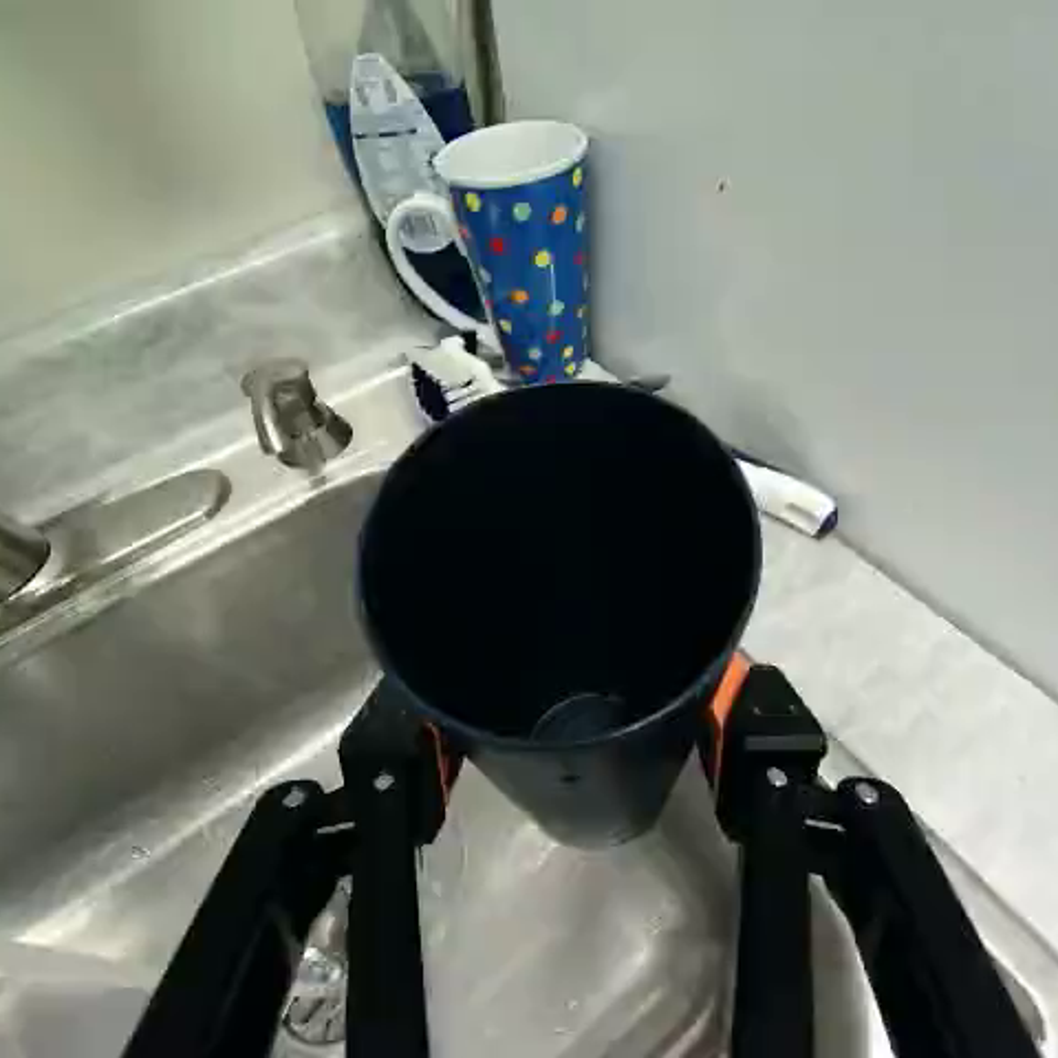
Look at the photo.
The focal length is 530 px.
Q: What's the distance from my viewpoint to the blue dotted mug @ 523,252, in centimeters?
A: around 30.9 centimeters
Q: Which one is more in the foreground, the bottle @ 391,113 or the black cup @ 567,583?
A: the black cup
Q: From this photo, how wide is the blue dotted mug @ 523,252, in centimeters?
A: around 12.4 centimeters
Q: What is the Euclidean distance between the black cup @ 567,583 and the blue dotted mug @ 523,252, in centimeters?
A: around 23.5 centimeters
